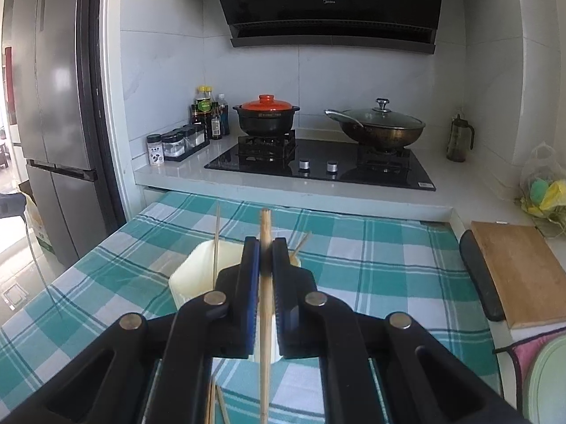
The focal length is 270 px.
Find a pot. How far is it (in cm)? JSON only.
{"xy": [264, 118], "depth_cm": 94.5}
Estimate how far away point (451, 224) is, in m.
0.59
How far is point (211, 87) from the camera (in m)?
1.32
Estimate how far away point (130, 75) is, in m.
0.83
